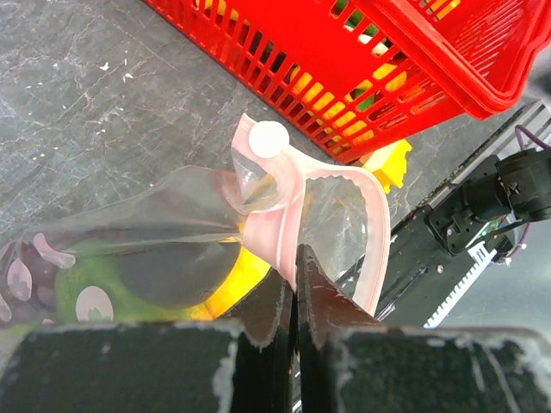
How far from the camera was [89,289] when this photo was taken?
35.4 centimetres

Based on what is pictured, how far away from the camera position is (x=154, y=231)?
382 mm

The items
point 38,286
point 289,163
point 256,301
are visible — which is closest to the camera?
point 256,301

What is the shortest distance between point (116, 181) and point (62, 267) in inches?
3.79

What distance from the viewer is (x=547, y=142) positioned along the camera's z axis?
650mm

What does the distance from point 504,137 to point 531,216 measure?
0.24 m

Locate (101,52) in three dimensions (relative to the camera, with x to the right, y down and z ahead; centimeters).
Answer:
(-19.1, -17.0, 42.0)

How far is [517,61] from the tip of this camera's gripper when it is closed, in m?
0.27

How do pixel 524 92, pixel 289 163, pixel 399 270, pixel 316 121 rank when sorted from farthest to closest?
pixel 524 92, pixel 399 270, pixel 316 121, pixel 289 163

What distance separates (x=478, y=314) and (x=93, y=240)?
0.49m

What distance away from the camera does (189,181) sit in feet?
1.34

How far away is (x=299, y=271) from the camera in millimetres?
116

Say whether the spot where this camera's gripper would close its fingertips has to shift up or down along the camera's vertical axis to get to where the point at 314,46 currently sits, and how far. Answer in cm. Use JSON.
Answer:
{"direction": "up", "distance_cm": 16.2}

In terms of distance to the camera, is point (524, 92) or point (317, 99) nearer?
point (317, 99)

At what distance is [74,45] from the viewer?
0.41 metres

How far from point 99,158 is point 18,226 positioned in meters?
0.10

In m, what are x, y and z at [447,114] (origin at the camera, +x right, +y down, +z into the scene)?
(0.143, -0.077, 0.300)

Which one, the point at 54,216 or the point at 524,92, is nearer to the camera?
the point at 54,216

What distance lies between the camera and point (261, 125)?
16.3 centimetres

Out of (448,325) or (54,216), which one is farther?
(448,325)

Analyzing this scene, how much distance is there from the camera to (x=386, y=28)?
0.847ft

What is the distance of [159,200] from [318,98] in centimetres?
19.7

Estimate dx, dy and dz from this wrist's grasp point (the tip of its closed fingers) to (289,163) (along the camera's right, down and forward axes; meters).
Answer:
(-0.002, -0.037, 0.009)

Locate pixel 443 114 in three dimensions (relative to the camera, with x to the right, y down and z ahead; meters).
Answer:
(0.141, -0.077, 0.300)

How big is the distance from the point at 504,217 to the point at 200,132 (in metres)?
0.47

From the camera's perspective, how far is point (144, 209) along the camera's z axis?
0.39 meters

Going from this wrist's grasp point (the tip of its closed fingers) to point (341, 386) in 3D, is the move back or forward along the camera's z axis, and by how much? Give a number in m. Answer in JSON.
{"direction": "back", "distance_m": 0.118}
